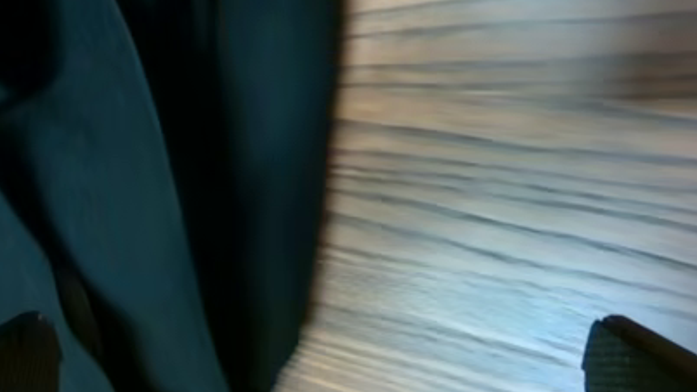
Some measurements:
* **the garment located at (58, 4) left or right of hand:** Left
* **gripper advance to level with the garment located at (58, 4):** 0.060 metres
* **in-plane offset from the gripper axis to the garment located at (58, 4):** Left by 0.062 metres / up by 0.045 metres
